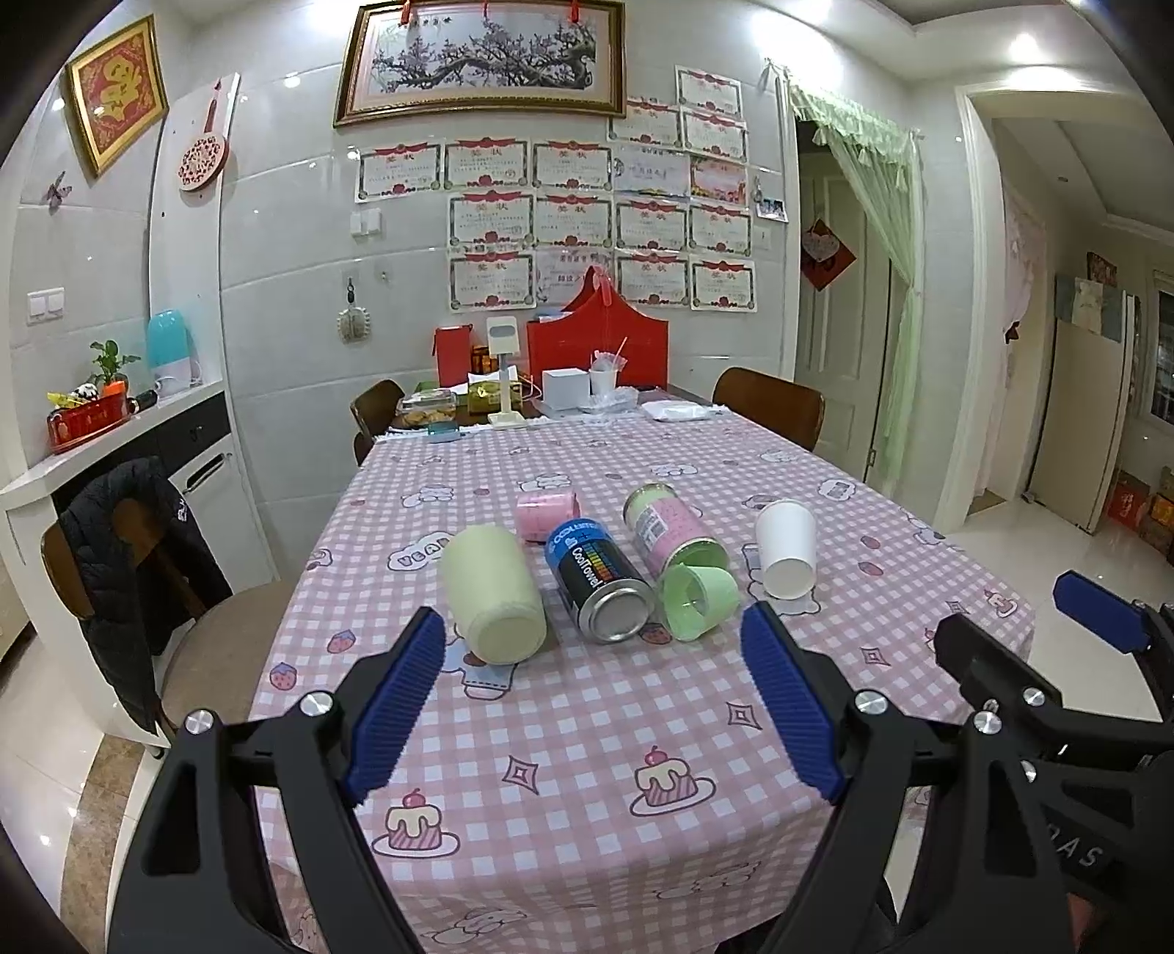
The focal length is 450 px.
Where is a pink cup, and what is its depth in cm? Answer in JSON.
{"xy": [540, 511], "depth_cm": 48.3}
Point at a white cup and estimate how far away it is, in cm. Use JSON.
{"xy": [784, 528], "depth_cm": 41.5}
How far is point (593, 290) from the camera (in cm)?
126.2
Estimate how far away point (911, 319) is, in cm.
173.9
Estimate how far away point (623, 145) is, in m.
1.190
